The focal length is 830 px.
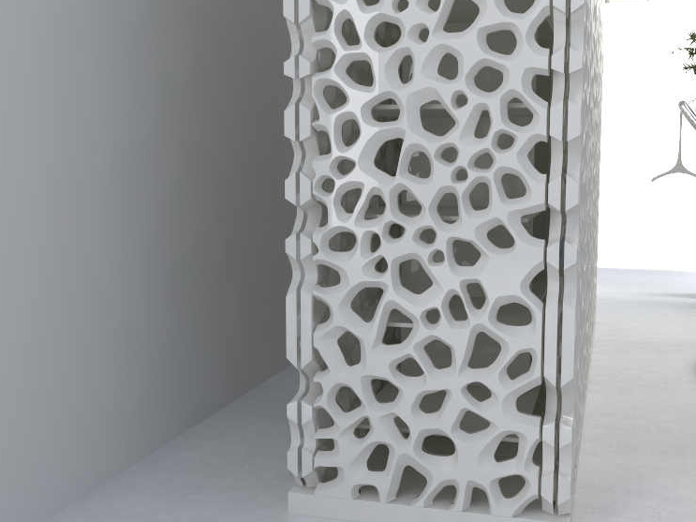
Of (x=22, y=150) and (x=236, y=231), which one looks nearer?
(x=22, y=150)

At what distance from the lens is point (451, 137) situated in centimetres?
340

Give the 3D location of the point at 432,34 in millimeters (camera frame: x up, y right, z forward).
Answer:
(930, 346, 3377)

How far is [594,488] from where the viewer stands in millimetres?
4051

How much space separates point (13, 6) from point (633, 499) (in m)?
3.53

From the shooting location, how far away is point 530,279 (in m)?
3.41

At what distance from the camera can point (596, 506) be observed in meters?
3.84

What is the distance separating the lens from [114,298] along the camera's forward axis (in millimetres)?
4249

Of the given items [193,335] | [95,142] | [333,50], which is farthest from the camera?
[193,335]

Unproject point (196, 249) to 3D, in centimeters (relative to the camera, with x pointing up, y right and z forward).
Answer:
(7, -90, 503)

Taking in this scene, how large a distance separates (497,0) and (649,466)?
2572mm

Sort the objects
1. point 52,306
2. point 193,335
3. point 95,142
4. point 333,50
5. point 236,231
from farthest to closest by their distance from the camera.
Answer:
point 236,231
point 193,335
point 95,142
point 52,306
point 333,50

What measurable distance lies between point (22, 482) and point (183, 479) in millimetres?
843

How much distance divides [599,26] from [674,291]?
4.99 metres

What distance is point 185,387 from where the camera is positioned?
4.98m

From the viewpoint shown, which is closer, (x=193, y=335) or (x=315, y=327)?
(x=315, y=327)

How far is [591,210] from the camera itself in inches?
208

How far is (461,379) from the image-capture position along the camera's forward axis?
351 cm

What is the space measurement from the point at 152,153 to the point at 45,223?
0.94m

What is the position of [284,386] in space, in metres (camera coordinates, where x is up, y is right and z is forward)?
(-0.89, -0.45, 5.95)

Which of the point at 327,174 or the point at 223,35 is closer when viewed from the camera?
the point at 327,174

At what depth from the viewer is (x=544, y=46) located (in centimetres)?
508

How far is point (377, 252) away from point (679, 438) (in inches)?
95.2
